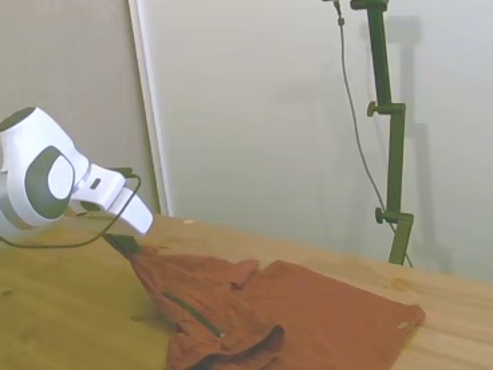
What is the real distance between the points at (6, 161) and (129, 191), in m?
0.190
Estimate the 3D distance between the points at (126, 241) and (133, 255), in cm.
3.7
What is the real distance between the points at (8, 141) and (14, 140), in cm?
0.9
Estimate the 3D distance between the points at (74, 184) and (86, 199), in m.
0.058
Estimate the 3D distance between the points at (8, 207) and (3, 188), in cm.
2.6
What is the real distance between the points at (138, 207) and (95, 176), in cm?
8.1
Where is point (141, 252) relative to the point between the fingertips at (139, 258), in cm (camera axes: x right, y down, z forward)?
0.3, -1.2, -1.0
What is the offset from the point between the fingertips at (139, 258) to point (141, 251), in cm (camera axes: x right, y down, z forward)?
0.3, -1.4, -1.1
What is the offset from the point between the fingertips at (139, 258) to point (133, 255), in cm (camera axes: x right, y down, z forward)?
-1.0, -1.0, -2.6
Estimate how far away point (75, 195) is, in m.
0.805
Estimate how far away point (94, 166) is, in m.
0.831
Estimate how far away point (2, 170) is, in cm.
72.3
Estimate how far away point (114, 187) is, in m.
0.798
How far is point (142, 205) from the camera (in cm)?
82.3
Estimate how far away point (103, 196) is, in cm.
78.9
